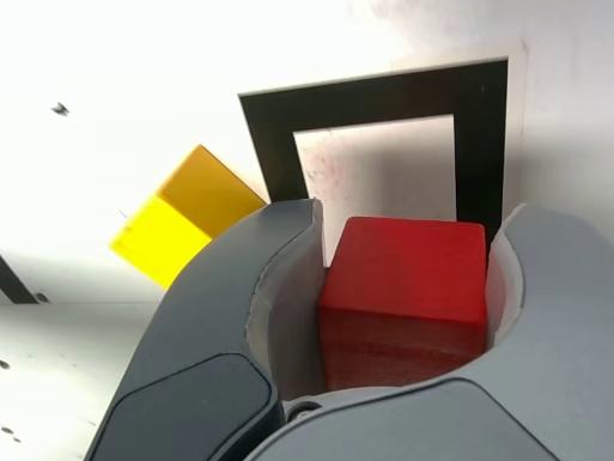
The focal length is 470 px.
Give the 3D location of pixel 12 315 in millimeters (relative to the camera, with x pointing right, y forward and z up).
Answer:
(-191, 305, -55)

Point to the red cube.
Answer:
(402,299)

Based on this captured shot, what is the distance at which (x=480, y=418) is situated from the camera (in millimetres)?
57

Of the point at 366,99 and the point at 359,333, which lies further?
the point at 366,99

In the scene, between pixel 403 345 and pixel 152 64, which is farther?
pixel 152 64

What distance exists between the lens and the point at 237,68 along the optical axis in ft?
0.58

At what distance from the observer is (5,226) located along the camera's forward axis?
0.835 ft

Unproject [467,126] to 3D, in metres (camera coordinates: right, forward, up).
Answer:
(0.060, 0.173, 0.039)

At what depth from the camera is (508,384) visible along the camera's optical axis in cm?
6.1

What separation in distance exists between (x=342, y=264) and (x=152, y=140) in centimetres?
12.0

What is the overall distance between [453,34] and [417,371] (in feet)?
0.36

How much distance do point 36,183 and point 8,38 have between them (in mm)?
69

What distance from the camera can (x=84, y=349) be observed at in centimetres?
31.3

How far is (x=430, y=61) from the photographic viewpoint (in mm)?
162

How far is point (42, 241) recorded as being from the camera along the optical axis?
256 mm

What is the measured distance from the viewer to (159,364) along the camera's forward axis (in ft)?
0.25

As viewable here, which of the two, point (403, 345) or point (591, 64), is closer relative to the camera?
point (403, 345)

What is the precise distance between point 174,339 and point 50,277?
0.23m
